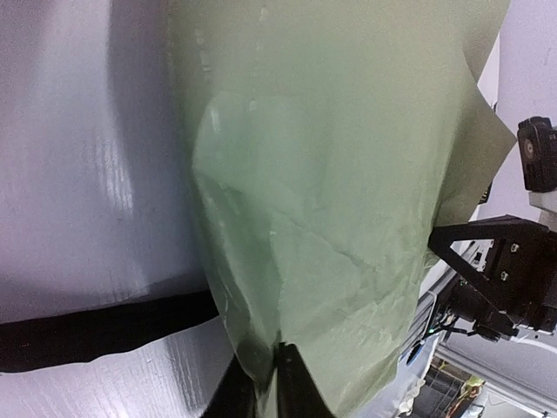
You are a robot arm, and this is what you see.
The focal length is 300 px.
<question>Farther one, pixel 474,326 or pixel 404,208? Tell me briefly.</question>
<answer>The farther one is pixel 474,326.</answer>
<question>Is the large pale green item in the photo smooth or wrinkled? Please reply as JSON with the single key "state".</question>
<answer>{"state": "wrinkled"}</answer>
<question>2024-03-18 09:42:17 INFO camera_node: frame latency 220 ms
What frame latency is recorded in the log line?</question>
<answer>The recorded frame latency is 220 ms.</answer>
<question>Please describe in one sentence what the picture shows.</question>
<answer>A large, pale green, thin sheet-like item lies over a light-coloured surface, with black gripper parts at the bottom, a black strip at the left and black mechanical equipment at the right.</answer>
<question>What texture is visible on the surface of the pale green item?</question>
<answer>Creases and wrinkles</answer>
